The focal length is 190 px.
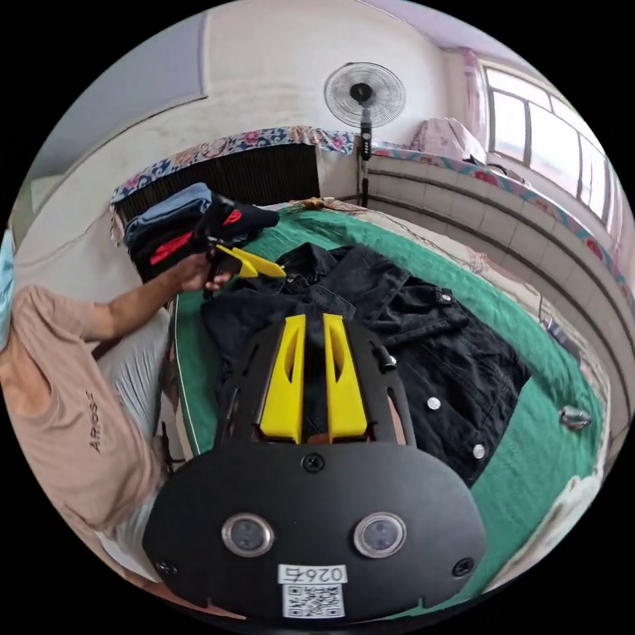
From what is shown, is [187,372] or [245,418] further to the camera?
[187,372]

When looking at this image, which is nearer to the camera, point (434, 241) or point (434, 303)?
point (434, 303)

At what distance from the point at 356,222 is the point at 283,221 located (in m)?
0.336

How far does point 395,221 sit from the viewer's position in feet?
2.174

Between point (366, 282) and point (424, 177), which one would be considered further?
point (424, 177)

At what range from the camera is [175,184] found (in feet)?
2.053

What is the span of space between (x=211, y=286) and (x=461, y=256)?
67.4 centimetres

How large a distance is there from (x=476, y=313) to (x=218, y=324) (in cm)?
51.6

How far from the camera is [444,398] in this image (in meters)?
0.204

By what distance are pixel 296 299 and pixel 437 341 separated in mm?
265

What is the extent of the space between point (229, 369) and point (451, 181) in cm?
135.6

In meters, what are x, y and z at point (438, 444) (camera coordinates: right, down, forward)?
(0.145, 0.148, 0.165)

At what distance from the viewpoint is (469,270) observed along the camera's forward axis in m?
0.411

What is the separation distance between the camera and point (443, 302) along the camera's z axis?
295 millimetres

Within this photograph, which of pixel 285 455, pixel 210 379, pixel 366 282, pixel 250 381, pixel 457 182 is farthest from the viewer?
pixel 457 182

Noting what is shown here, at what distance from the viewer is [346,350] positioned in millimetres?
89

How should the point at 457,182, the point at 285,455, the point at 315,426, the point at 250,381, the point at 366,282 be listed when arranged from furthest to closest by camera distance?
the point at 457,182 > the point at 366,282 > the point at 315,426 > the point at 250,381 > the point at 285,455

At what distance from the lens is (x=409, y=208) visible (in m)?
1.075

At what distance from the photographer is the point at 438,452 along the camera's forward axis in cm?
15.9

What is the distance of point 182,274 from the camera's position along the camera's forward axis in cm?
28.9

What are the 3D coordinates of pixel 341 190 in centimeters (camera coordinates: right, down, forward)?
(18.0, -102.4, 124.1)

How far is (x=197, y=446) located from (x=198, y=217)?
573 millimetres

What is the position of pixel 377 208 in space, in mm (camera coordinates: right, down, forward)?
(476, -914, 1301)
